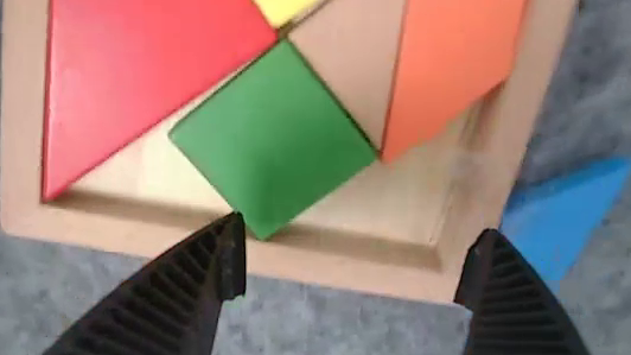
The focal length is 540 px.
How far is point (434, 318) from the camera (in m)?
0.16
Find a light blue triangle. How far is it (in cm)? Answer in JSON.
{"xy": [560, 211], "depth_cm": 13.9}
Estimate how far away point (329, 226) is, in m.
0.15
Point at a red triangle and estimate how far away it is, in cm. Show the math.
Position in the image: (134, 40)
Opposite edges: (47, 29), (275, 38)
Size in the image = √((275 − 47)² + (38 − 29)²) = 228 px
Physical size ≈ 5.3 cm
Depth = focal length × physical size / size in the image = 540 × 5.3 / 228 = 12.6 cm
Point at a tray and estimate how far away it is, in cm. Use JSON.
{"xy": [75, 220], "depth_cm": 14.0}
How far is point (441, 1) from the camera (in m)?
0.12
